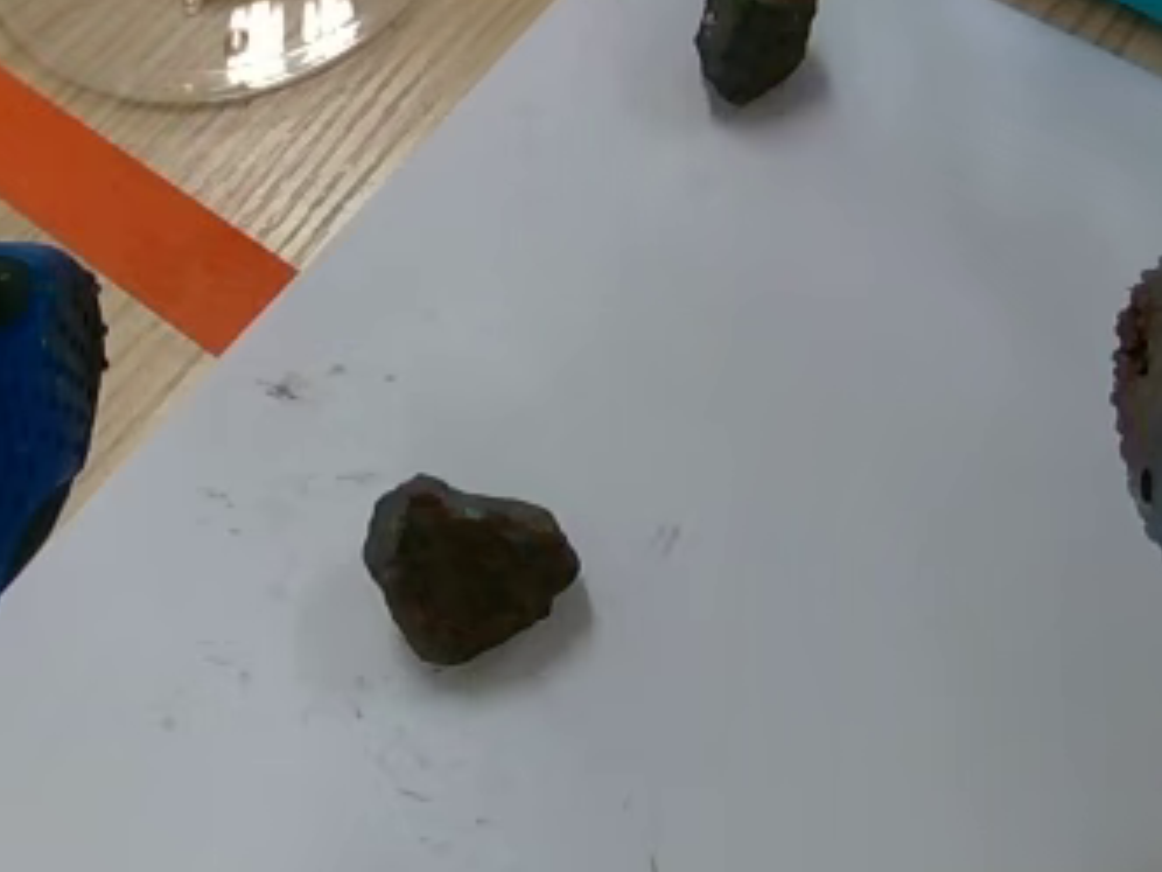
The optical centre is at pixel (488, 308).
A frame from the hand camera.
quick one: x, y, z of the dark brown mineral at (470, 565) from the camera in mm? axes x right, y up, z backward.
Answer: (-2, -34, -182)
